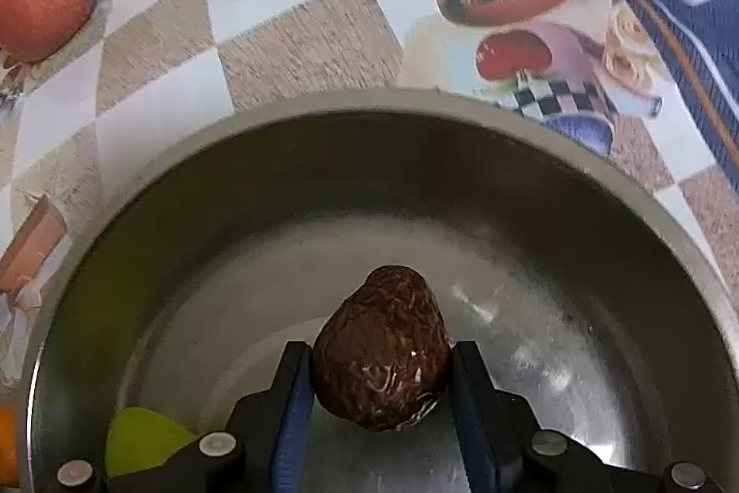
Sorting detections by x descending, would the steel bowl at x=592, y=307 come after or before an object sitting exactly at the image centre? Before.
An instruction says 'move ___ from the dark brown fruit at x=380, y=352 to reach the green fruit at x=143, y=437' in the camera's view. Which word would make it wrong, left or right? Right.
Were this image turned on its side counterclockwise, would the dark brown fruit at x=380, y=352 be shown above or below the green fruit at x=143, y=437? Above.
